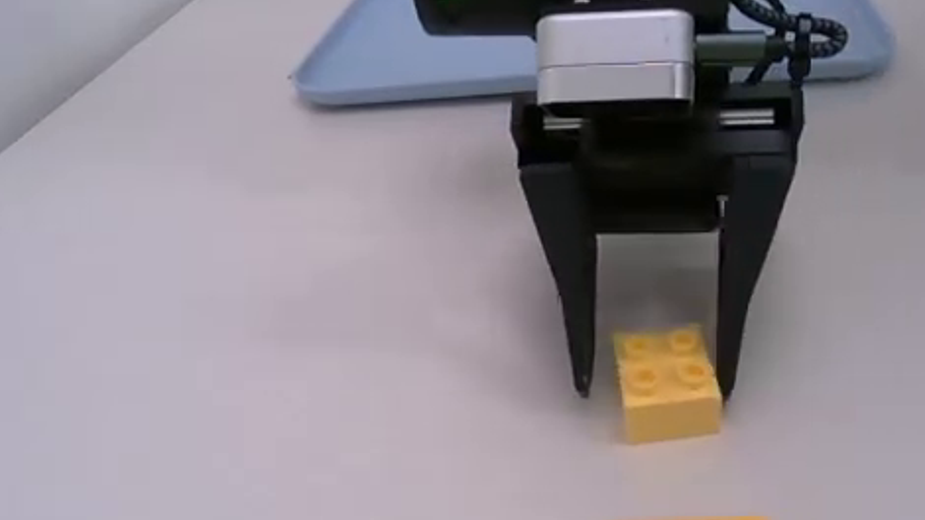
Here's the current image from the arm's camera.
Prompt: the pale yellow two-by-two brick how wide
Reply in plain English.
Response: The pale yellow two-by-two brick: about 0.032 m.

